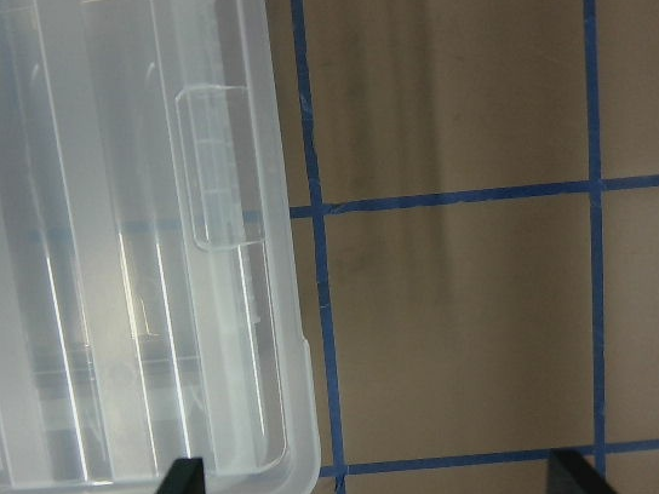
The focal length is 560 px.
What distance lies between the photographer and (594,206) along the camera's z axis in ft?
1.57

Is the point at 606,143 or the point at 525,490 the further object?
the point at 525,490

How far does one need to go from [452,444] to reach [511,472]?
0.200ft

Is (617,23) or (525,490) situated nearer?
(617,23)

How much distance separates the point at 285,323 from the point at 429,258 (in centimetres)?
21.3

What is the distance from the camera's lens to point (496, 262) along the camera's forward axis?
1.584ft

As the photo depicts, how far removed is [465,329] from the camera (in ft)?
1.61

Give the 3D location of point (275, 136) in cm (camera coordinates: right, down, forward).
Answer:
(-2.8, -5.8, 29.6)

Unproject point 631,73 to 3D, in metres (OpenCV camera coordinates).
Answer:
(0.248, -0.143, 0.465)

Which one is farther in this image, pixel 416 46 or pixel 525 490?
pixel 525 490

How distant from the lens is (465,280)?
48.5 centimetres

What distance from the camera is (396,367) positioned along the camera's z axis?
49.4 cm

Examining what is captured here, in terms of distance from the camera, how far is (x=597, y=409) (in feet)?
1.63

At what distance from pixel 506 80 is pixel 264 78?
25.2cm

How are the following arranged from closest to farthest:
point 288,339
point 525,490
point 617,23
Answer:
1. point 288,339
2. point 617,23
3. point 525,490

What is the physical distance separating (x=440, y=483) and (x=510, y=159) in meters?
0.30

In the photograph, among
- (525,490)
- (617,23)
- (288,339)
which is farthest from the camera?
(525,490)

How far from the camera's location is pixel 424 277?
1.590 feet

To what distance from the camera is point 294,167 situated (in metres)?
0.47

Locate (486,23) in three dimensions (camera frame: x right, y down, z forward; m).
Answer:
(0.127, -0.181, 0.461)

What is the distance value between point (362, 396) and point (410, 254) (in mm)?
133

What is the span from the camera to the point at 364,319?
48.9 cm

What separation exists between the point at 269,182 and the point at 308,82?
197mm
